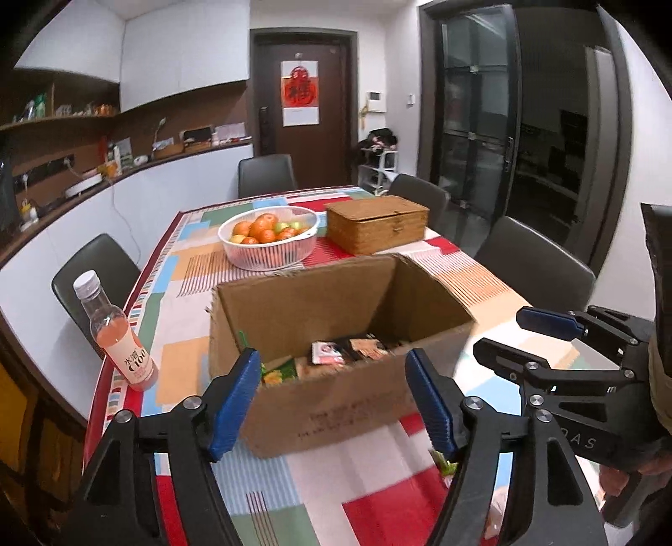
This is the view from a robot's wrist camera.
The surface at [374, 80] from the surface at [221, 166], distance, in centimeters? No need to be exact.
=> 159 centimeters
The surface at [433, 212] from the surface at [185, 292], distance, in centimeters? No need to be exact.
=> 77 centimeters
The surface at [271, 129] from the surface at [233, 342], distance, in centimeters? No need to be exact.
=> 229 centimeters
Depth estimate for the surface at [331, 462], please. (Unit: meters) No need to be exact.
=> 0.24 meters
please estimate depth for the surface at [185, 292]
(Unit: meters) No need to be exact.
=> 0.50 meters
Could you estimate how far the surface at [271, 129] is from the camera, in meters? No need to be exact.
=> 1.98 meters
